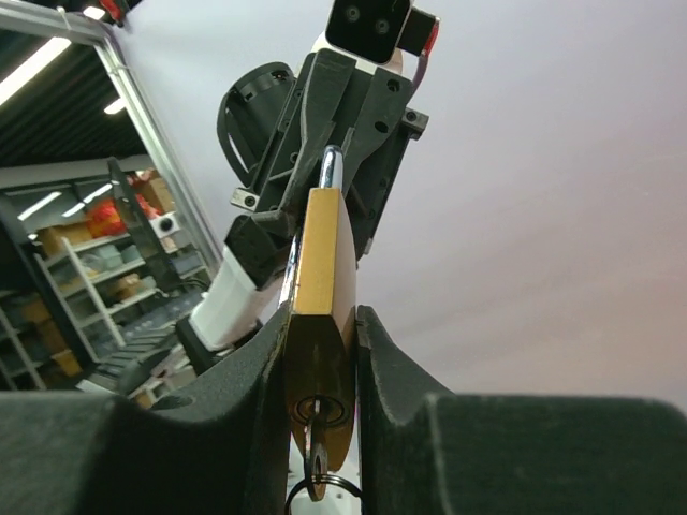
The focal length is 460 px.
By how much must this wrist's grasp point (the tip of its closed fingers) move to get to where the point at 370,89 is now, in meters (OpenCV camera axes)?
(0.019, -0.106, 0.090)

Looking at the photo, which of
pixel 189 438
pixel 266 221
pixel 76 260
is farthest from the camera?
pixel 76 260

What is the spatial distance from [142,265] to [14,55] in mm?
2292

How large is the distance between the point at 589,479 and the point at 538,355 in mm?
758

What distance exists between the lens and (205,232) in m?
0.843

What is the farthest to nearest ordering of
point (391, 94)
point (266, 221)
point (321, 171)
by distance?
point (391, 94), point (266, 221), point (321, 171)

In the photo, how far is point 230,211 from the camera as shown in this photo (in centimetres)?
82.8

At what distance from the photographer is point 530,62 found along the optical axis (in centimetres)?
62.2

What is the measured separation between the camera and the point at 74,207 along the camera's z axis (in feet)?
14.151

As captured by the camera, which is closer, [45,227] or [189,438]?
[189,438]

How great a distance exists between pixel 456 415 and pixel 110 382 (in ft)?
2.927

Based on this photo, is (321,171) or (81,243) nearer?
(321,171)

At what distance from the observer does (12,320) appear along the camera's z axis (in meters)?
4.148

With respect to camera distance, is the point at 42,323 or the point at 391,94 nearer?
the point at 391,94

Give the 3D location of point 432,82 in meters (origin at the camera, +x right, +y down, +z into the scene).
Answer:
(0.130, -0.257, 0.671)

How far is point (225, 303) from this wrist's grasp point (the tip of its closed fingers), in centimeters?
35.4

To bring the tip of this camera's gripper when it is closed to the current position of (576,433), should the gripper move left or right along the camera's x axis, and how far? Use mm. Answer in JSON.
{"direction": "right", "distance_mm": 21}

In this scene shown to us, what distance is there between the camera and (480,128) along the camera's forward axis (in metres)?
0.664

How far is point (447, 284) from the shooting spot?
739mm

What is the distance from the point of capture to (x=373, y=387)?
0.084 m

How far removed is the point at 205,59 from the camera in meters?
0.770

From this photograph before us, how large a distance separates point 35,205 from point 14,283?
73.4 centimetres

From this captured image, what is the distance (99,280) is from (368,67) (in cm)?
458.2

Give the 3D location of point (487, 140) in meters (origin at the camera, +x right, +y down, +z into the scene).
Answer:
(0.210, -0.171, 0.665)

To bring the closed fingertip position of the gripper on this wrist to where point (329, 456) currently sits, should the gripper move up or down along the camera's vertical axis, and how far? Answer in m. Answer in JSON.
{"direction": "down", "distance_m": 0.030}

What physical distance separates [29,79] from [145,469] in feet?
12.274

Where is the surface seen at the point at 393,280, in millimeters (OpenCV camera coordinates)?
(83, 38, 768)
